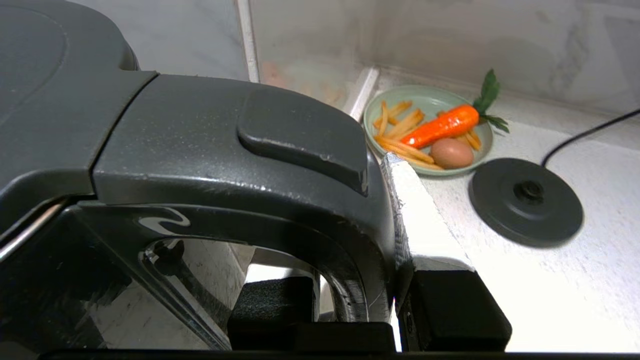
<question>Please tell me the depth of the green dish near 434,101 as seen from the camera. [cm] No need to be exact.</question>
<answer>56 centimeters from the camera.</answer>
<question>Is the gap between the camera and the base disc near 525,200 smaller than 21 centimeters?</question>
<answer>no</answer>
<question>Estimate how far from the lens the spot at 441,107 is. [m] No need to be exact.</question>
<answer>Its depth is about 0.55 meters.</answer>
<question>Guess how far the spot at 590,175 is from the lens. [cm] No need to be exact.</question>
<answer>I'd estimate 48 centimeters.</answer>
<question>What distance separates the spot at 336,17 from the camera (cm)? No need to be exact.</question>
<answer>Close to 30 centimeters.</answer>
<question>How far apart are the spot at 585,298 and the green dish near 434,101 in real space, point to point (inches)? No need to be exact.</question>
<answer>14 inches</answer>
